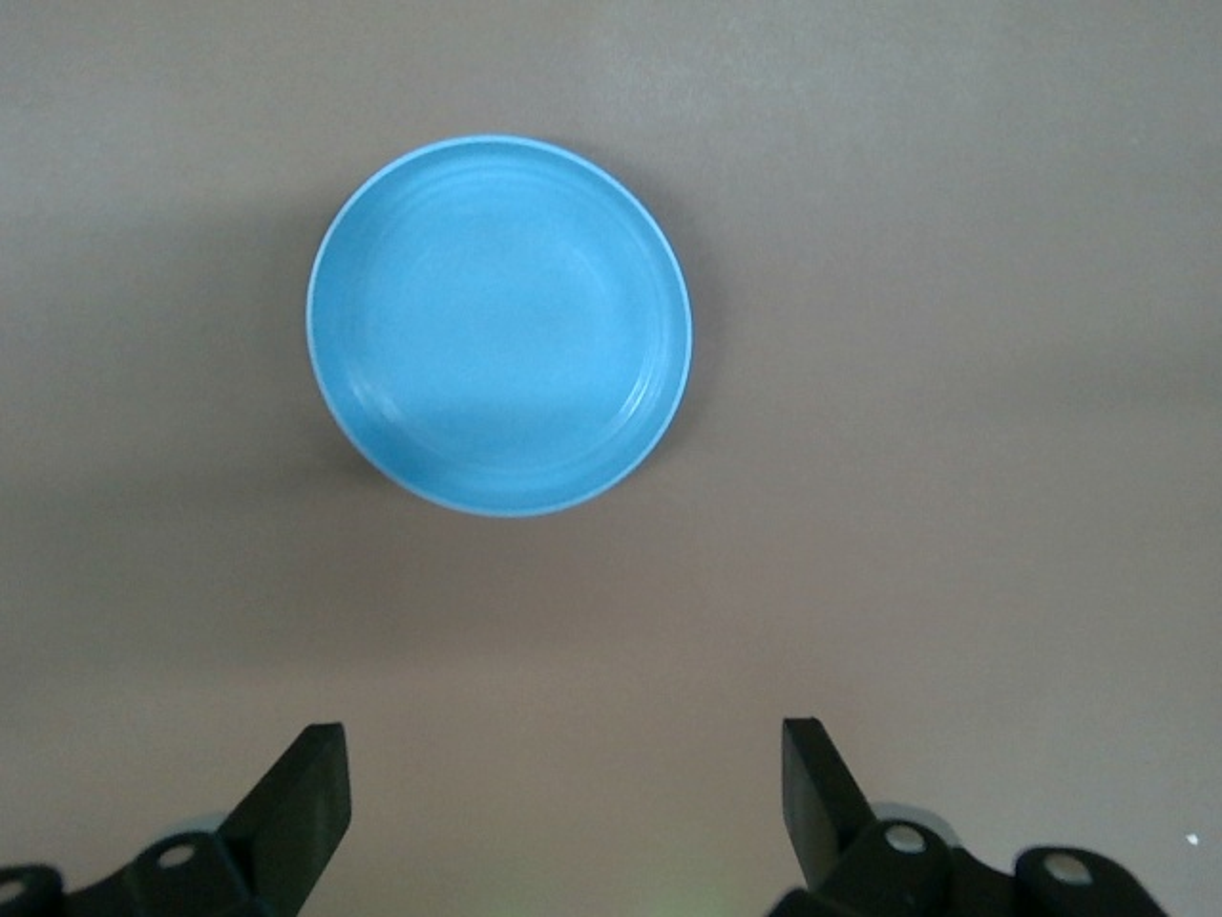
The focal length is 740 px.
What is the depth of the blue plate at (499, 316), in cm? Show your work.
Real size ≈ 19.4 cm
Opposite edges: (308, 325), (690, 325)
Size in the image = 690 - 308 = 382 px
Depth = focal length × real size / size in the image = 740 × 19.4 / 382 = 37.6 cm
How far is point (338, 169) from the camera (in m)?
0.37
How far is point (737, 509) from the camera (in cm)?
44.4
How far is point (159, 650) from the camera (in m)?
0.47
